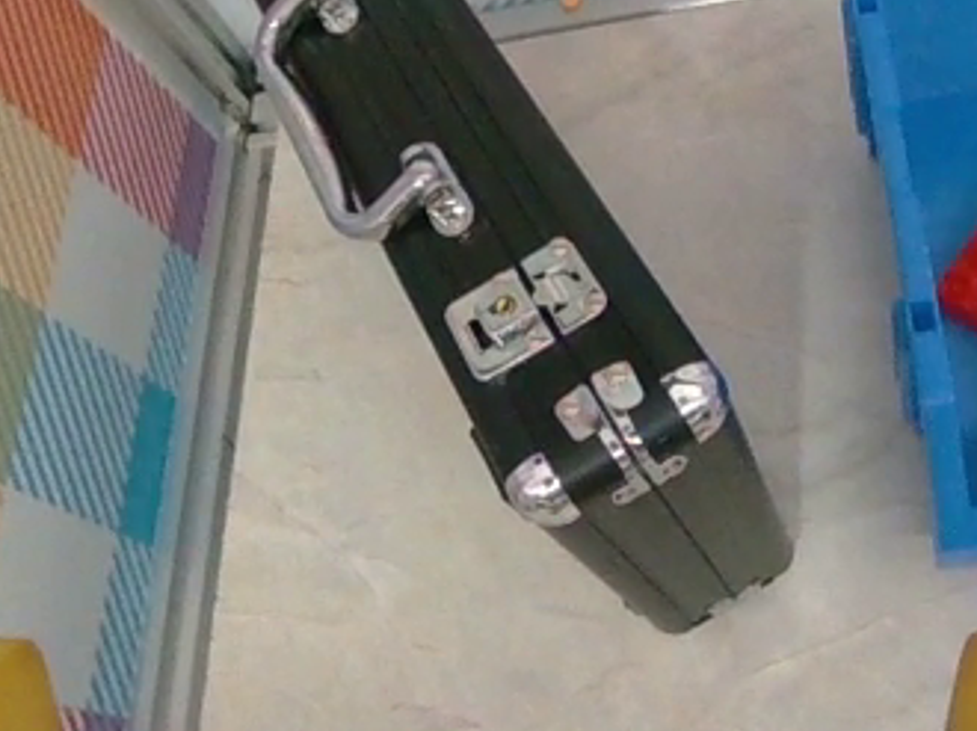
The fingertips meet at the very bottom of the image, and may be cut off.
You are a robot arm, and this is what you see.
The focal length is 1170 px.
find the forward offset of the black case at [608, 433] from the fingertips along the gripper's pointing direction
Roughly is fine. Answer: 18 centimeters
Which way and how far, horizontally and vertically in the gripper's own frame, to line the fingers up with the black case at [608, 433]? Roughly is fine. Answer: right: 3 centimeters; down: 10 centimeters
